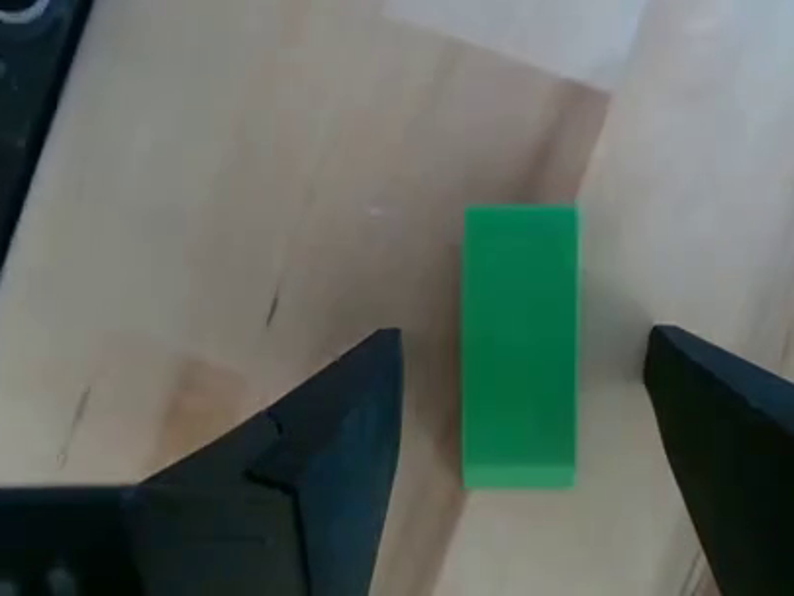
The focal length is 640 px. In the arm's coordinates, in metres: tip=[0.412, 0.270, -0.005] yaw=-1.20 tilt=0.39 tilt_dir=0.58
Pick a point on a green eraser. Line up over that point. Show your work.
Green eraser: at (522, 346)
Going straight down, the gripper lands at: (536, 354)
Gap right in the picture ≈ -0.002 m
Gap up in the picture ≈ 0.002 m
Picture right, in the arm's axes = (cos(yaw), sin(yaw)) = (cos(-1.20), sin(-1.20)) = (0.362, -0.932)
Picture up, in the arm's axes = (-sin(yaw), cos(yaw)) = (0.932, 0.362)
Move = gap right * picture right + gap up * picture up = -0.002 * (0.362, -0.932) + 0.002 * (0.932, 0.362) = (0.001, 0.003) m
New position = tip + move = (0.412, 0.270) + (0.001, 0.003) = (0.413, 0.273) m
Distance to move = sqrt(0.001^2 + 0.003^2) = 0.003 m
Lined up before moving (within 0.02 m)? 0.003 < 0.02, so yes
